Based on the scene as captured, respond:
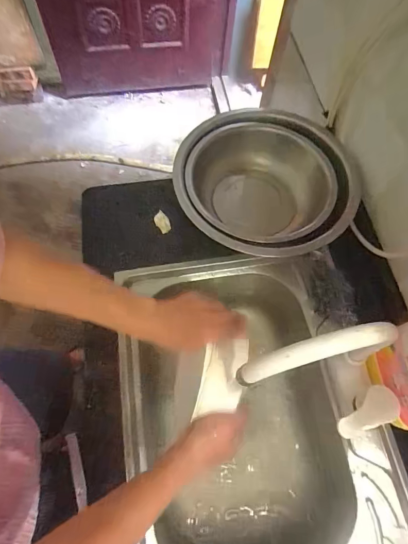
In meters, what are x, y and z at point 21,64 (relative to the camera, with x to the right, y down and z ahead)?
(-0.786, -0.892, 1.503)

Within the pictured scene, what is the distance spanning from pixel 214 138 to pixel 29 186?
117.6 centimetres

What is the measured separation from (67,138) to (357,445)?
187.3 centimetres

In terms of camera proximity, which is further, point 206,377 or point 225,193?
point 225,193

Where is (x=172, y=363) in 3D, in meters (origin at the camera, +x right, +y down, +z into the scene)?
(-0.060, 0.174, 0.662)

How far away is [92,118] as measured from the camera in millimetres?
1729

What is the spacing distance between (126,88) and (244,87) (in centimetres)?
63.9

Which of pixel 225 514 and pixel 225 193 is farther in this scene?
pixel 225 193

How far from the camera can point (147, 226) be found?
737 millimetres

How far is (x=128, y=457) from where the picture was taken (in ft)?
1.707

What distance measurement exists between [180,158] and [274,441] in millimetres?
549

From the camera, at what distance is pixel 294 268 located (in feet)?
2.201

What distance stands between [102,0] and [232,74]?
2.861ft

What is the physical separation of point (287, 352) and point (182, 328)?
0.169 m

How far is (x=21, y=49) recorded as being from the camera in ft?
4.788

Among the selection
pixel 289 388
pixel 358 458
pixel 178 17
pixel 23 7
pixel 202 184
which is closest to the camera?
pixel 358 458

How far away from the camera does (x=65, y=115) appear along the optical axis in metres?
1.749

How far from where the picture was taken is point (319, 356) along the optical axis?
0.333 meters

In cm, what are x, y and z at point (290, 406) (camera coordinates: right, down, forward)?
(16.6, 25.7, 66.8)

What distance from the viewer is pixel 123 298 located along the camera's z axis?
0.447m

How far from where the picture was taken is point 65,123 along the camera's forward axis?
177.2 centimetres

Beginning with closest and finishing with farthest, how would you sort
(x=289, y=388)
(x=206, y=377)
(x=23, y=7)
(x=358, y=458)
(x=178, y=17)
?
1. (x=206, y=377)
2. (x=358, y=458)
3. (x=289, y=388)
4. (x=23, y=7)
5. (x=178, y=17)

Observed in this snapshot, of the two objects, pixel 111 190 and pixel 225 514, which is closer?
pixel 225 514
